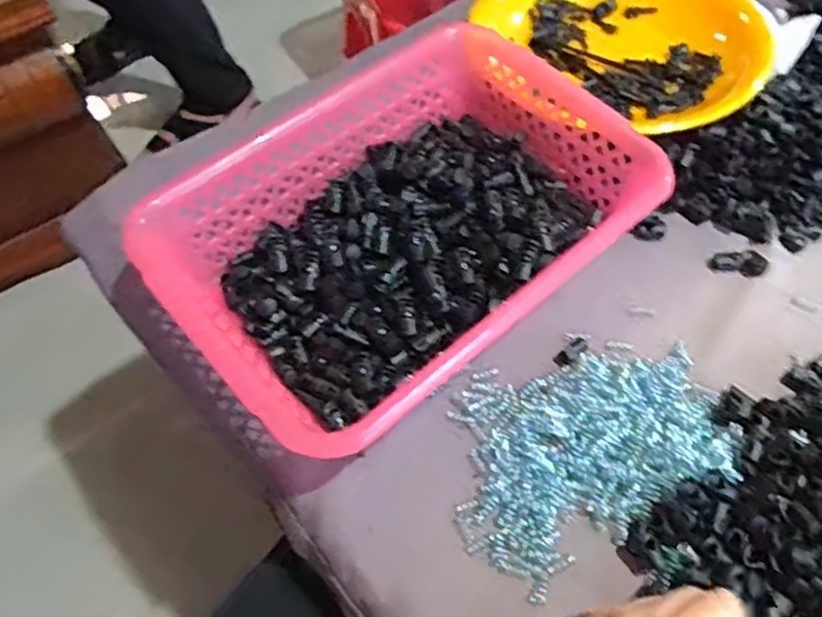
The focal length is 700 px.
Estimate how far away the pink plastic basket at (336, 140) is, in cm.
47.0
